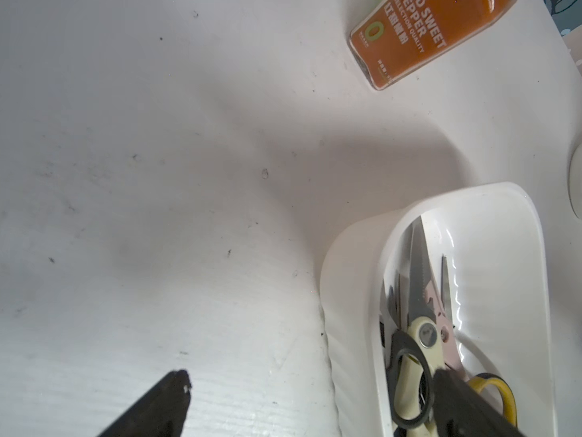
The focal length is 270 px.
required lateral move for the orange spice bottle at (415, 27) ... Right
Image vertical correction to aim the fingers at the orange spice bottle at (415, 27) ... Up
gripper advance to level with the orange spice bottle at (415, 27) ... 11.8cm
